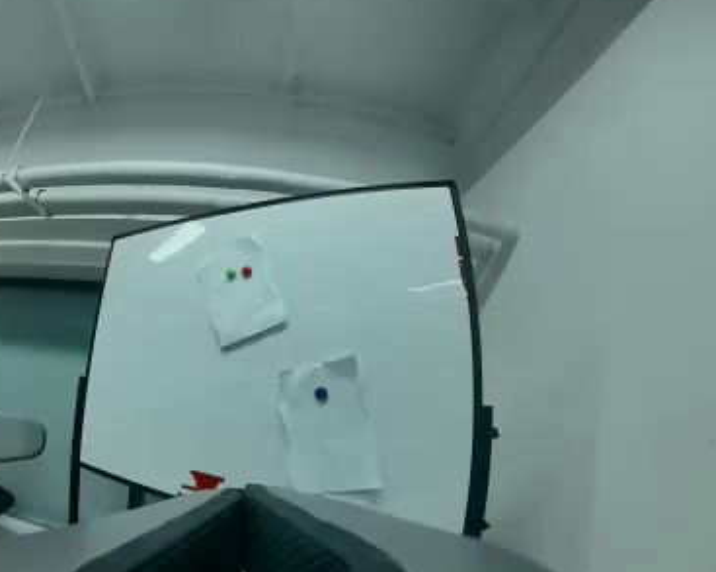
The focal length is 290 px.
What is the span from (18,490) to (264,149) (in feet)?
9.98

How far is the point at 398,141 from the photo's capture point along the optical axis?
7.543 feet

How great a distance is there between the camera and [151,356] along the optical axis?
70.2 centimetres

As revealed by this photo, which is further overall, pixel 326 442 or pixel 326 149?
pixel 326 149

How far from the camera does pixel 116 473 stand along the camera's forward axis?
0.56 metres

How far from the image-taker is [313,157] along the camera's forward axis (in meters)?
1.99

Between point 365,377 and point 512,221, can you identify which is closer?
point 365,377

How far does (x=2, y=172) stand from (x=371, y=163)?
2220 millimetres

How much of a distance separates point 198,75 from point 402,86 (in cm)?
146.1

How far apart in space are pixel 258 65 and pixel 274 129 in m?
0.48

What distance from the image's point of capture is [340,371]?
663 millimetres

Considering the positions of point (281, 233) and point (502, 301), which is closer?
point (281, 233)

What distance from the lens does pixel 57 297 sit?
1.35 meters

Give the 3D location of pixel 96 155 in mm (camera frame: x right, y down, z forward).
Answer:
(-1657, -1006, 1447)

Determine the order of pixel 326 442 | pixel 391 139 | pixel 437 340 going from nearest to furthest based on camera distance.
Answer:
pixel 326 442, pixel 437 340, pixel 391 139

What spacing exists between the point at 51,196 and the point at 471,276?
184.9cm

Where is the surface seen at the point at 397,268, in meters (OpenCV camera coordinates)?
(0.095, -0.043, 0.757)

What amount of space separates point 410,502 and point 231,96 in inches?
99.68

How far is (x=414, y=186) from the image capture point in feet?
2.78

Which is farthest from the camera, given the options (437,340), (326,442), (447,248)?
(447,248)

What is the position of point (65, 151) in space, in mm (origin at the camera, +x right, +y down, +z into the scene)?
(-1918, -1099, 1366)

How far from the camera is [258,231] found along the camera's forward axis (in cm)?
83.3

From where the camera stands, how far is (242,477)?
570 mm
